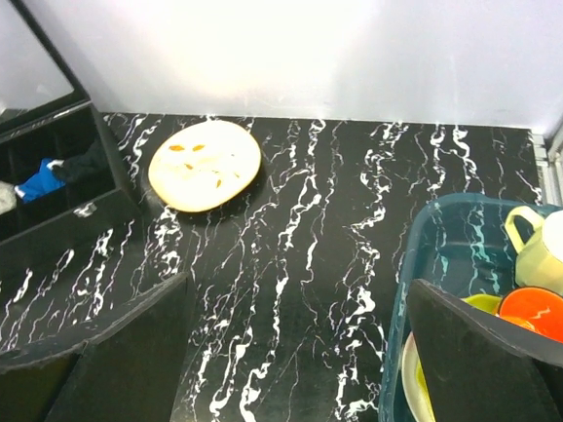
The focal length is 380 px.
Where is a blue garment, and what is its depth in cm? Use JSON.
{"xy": [42, 182], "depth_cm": 65.0}
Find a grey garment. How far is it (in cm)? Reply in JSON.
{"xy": [1, 202], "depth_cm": 63.5}
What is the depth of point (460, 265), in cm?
55.3
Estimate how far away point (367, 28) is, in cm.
56.0
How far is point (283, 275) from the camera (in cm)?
57.8
